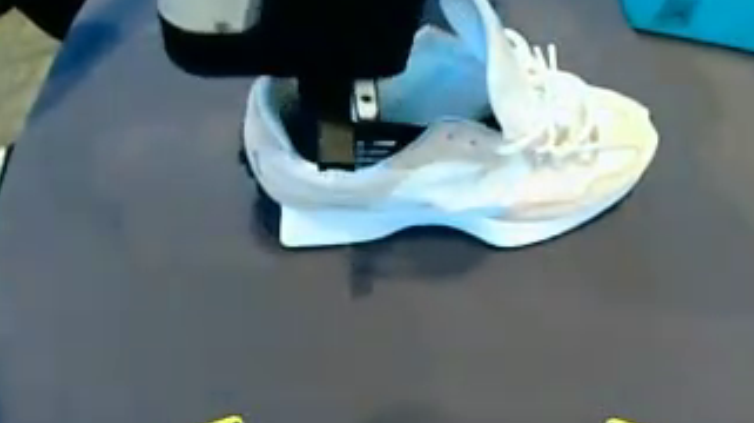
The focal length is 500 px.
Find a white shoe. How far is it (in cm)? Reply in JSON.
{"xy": [567, 151], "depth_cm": 29.1}
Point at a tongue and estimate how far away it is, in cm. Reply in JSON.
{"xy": [468, 10], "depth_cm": 24.4}
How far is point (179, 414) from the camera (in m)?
0.30
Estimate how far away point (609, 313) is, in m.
0.33
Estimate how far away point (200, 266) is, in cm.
33.9
